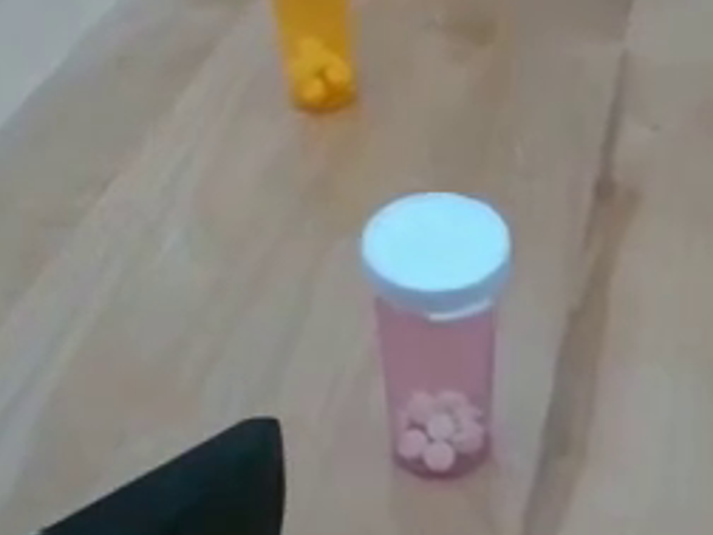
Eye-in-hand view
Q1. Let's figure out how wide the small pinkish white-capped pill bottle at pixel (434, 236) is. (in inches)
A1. 0.9 inches.

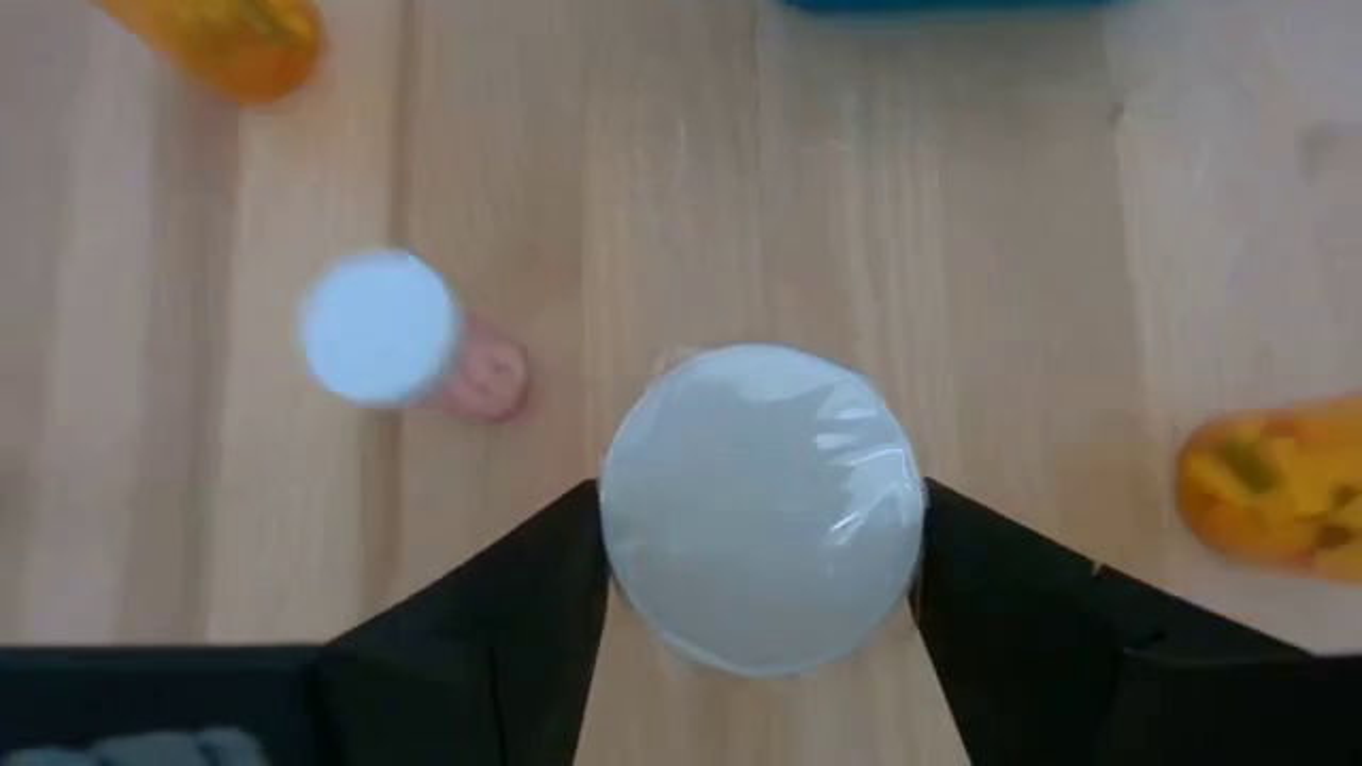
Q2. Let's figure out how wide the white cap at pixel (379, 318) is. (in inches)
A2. 1.0 inches.

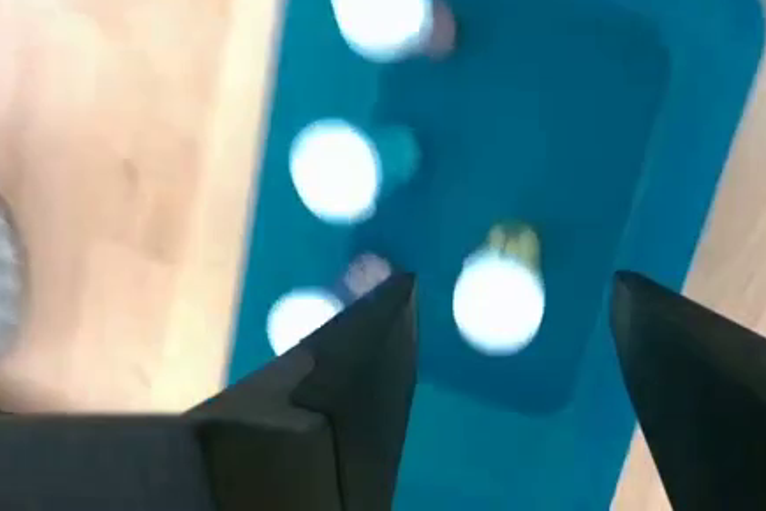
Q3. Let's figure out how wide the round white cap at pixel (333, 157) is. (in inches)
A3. 1.0 inches.

